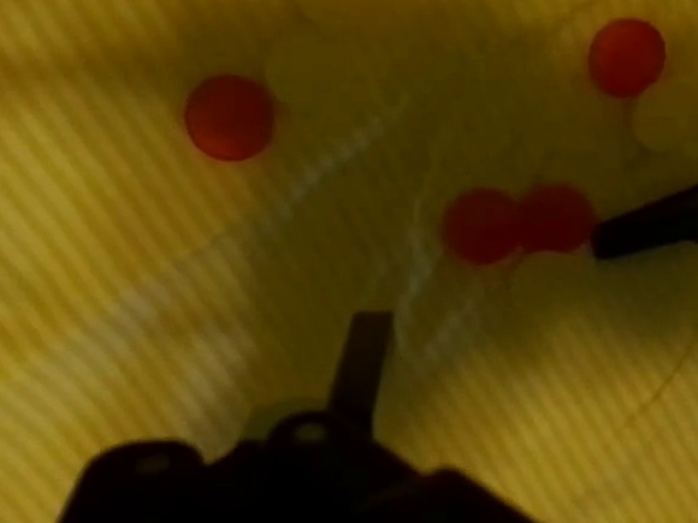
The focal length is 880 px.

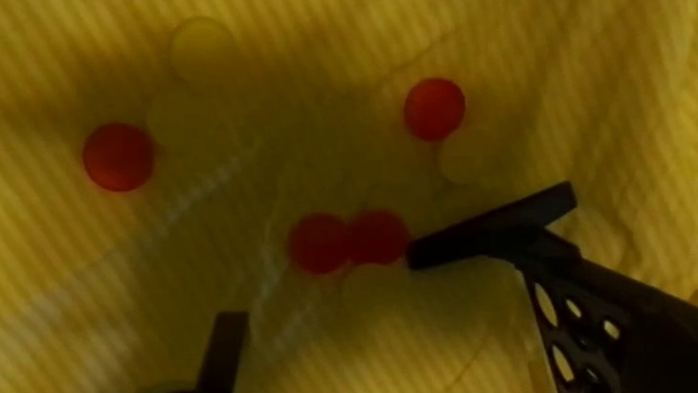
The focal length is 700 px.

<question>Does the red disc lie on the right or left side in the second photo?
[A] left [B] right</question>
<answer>A</answer>
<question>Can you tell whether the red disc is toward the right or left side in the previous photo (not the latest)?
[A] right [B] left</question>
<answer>B</answer>
